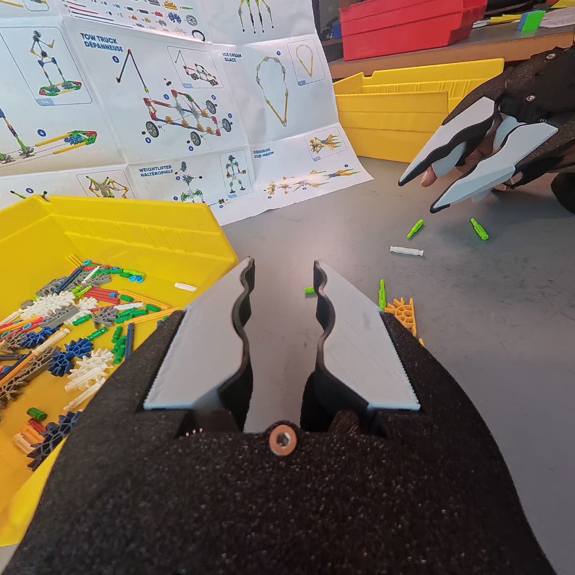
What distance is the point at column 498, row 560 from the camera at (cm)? 3.8 cm
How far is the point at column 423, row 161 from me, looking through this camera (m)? 0.241 m
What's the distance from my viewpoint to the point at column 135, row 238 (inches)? 10.8 in
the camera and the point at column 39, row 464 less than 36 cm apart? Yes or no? Yes
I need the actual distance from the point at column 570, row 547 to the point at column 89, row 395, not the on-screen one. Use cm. 31.3 cm
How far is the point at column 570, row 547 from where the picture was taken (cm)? 11.2 cm
